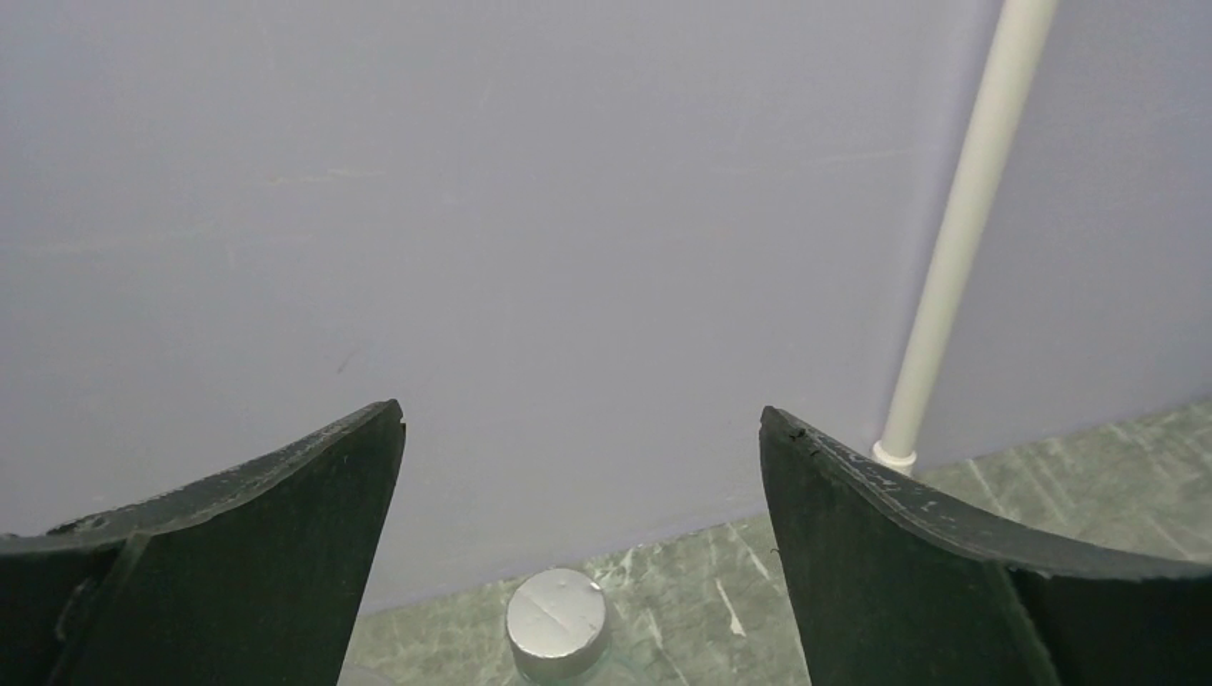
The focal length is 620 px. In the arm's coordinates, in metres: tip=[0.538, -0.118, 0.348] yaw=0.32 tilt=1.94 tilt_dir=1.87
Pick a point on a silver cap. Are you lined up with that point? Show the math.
Silver cap: at (556, 623)
Spot straight below the gripper: (599, 637)
Gap right in the picture ≈ -0.014 m
Gap up in the picture ≈ 0.005 m
Picture right, in the arm's axes = (cos(yaw), sin(yaw)) = (cos(0.32), sin(0.32)) = (0.949, 0.315)
Picture up, in the arm's axes = (-sin(yaw), cos(yaw)) = (-0.315, 0.949)
Move = gap right · picture right + gap up · picture up = -0.014 · (0.949, 0.315) + 0.005 · (-0.315, 0.949) = (-0.015, 0.000) m
New position = tip + move = (0.538, -0.118) + (-0.015, 0.000) = (0.523, -0.118) m
Distance to move = √((-0.015)² + 0.000²) = 0.015 m
Lined up (within 0.02 m)? 0.015 < 0.02, so yes
